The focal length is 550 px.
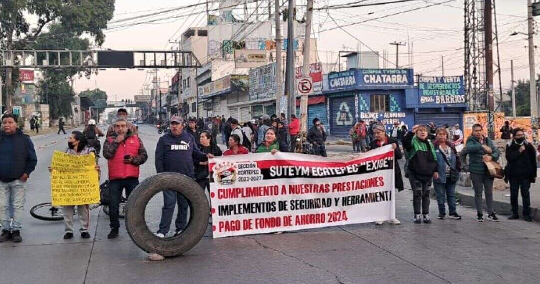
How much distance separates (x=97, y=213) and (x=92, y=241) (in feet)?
8.64

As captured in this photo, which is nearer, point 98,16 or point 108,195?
point 108,195

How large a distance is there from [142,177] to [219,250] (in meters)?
9.21

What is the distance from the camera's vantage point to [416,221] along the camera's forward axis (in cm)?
941

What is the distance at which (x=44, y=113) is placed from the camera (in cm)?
7389

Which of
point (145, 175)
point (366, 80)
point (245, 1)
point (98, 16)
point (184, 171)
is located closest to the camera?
point (184, 171)

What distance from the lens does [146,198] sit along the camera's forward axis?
22.4ft

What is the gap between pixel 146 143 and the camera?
35.5 m

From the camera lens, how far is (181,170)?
25.6 feet

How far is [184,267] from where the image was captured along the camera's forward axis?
651cm

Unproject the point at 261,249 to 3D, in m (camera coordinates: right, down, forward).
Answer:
(-0.11, 1.45, 7.46)

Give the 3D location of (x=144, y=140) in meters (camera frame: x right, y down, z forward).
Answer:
(-9.41, -0.15, 41.40)

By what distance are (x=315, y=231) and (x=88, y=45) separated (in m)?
66.0

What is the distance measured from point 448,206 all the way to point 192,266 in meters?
5.53

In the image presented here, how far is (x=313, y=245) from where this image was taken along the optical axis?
7.70m

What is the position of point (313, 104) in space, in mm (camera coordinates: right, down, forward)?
(3304, -2816, 41710)

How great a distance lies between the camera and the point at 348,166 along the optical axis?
902 centimetres

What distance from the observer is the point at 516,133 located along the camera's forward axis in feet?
32.5

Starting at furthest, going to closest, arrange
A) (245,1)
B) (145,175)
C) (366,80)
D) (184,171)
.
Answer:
1. (366,80)
2. (245,1)
3. (145,175)
4. (184,171)

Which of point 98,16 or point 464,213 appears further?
point 98,16

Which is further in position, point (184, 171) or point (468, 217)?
point (468, 217)

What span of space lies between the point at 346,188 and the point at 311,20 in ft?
36.8

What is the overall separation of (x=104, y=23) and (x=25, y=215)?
171 ft
